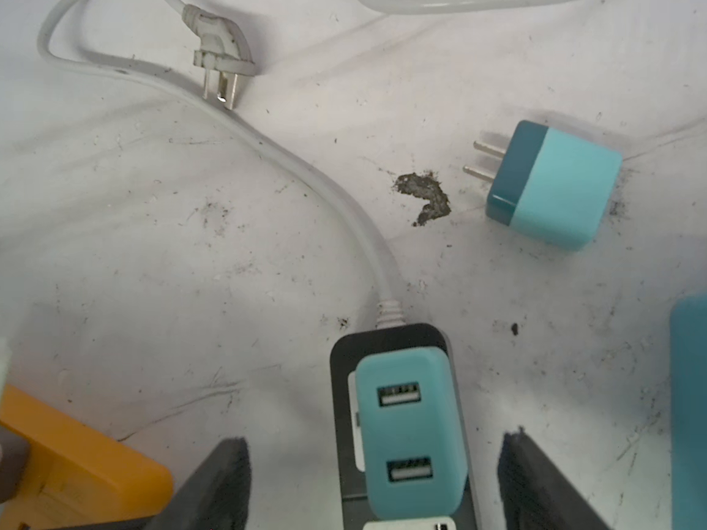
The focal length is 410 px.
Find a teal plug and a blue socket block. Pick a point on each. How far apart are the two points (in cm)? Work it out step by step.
Teal plug: at (554, 180), depth ≈ 17.4 cm
Blue socket block: at (406, 399), depth ≈ 11.8 cm
Offset across the image ≈ 9.3 cm
Depth offset = 17.4 − 11.8 = 5.6 cm
Straight-line distance = √(offset across the image² + depth offset²) = √(9.3² + 5.6²) = 10.9 cm
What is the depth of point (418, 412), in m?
0.12
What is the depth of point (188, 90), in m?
0.27
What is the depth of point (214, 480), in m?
0.08
